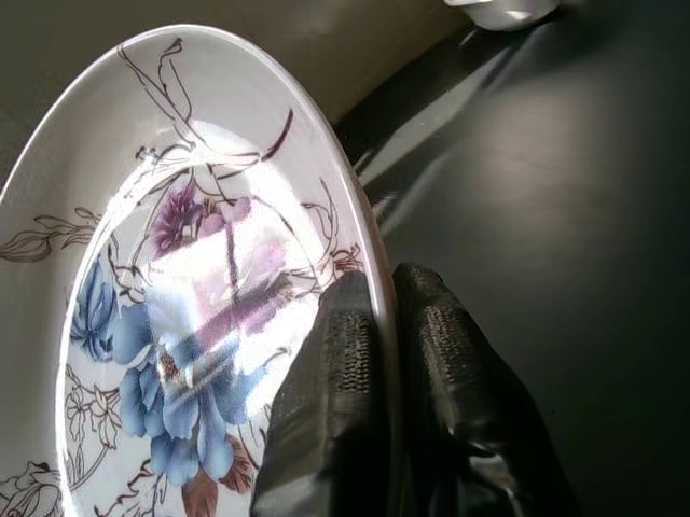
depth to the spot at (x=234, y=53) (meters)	0.111
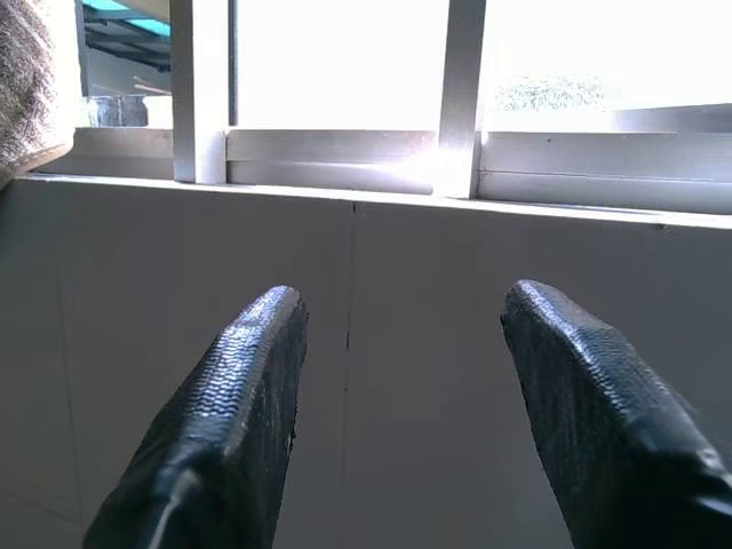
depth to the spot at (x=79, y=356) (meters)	0.296
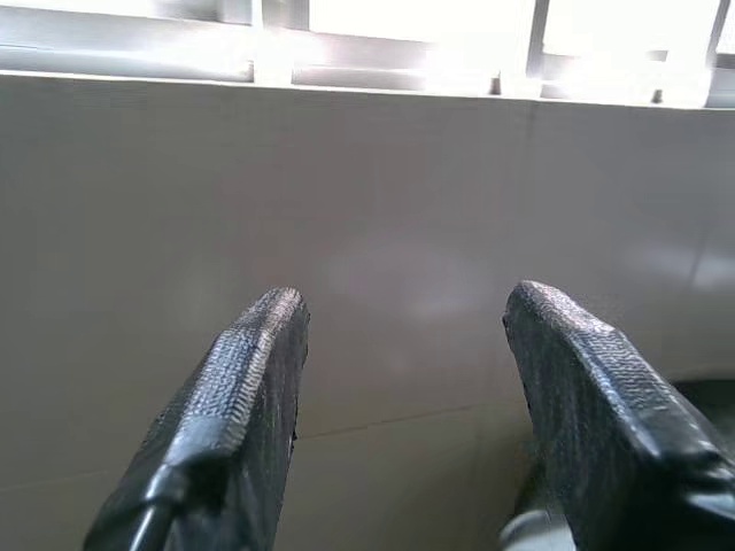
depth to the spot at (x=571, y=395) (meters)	0.071
